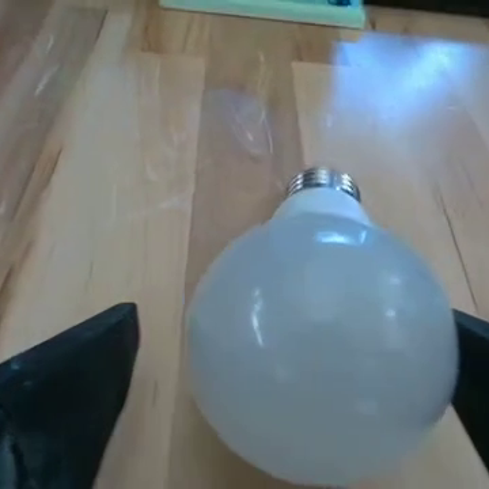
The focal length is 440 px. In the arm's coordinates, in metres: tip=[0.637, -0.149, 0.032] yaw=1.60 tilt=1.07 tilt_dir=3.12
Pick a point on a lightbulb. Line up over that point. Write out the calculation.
Lightbulb: at (323, 337)
Spot straight below the gripper: (272, 325)
Offset right in the image ≈ 0.002 m
Offset up in the image ≈ -0.020 m
Image right, in the arm's axes = (cos(yaw), sin(yaw)) = (cos(1.60), sin(1.60)) = (-0.029, 1.000)
Image up, in the arm's axes = (-sin(yaw), cos(yaw)) = (-1.000, -0.029)
Move = offset right * image right + offset up * image up = 0.002 * (-0.029, 1.000) + (-0.020) * (-1.000, -0.029) = (0.020, 0.003) m
Goal = tip + move = (0.637, -0.149) + (0.020, 0.003) = (0.657, -0.146) m
Length of the move = sqrt(0.020^2 + 0.003^2) = 0.02022 m
Lined up already (within 0.02 m)? 0.02022 >= 0.02, so no
